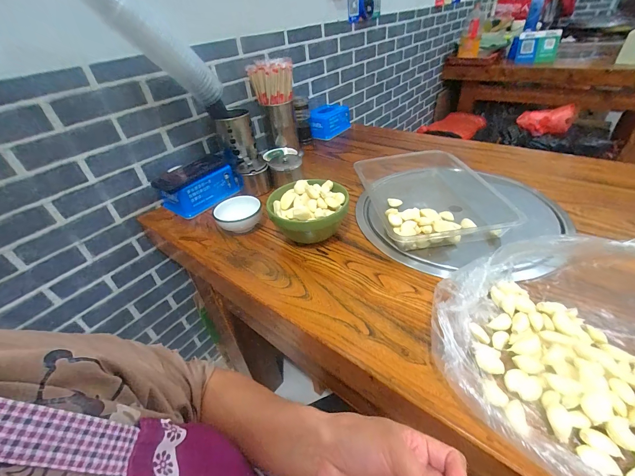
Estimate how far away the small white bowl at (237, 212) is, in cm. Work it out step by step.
Edge pixels: (212, 213), (261, 213)
Real size ≈ 10.3 cm
Apparent size = 261 - 212 = 49 px
Focal length ≈ 290 px
Distance from the camera = focal length * real size / apparent size = 290 * 10.3 / 49 = 61.0 cm
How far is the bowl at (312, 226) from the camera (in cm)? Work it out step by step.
Edge pixels: (266, 209), (348, 209)
Real size ≈ 15.5 cm
Apparent size = 348 - 266 = 82 px
Distance from the camera = focal length * real size / apparent size = 290 * 15.5 / 82 = 54.8 cm
